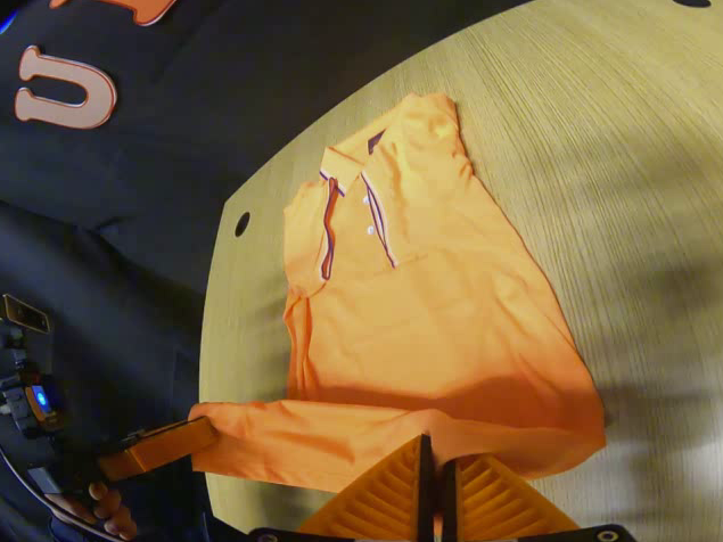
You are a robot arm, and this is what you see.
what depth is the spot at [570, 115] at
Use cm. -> 25.0
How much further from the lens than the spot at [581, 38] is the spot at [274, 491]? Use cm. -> 8.1
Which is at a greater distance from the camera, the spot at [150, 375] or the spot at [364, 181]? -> spot at [150, 375]
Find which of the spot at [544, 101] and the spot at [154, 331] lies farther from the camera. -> spot at [154, 331]
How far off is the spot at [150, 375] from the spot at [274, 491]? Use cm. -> 72.0
